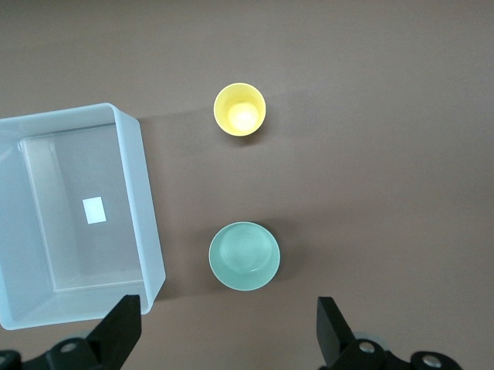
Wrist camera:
(1) What's the bowl seen at x=245, y=257's width in millimeters?
Solution: 123 mm wide.
(2) depth from camera for the bowl seen at x=245, y=257
Answer in millimeters.
Solution: I'd estimate 544 mm.
(3) What's the z-distance of the cup seen at x=240, y=110 from the camera in millimeters?
Solution: About 509 mm from the camera.
